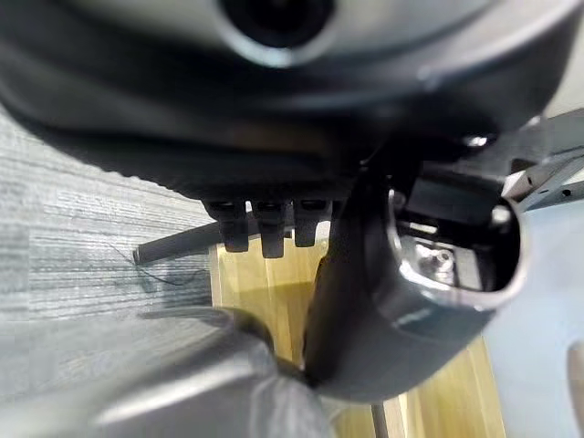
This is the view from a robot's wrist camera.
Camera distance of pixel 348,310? 65 mm
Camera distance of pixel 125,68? 45 mm
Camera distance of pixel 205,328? 151 mm
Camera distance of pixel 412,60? 44 mm
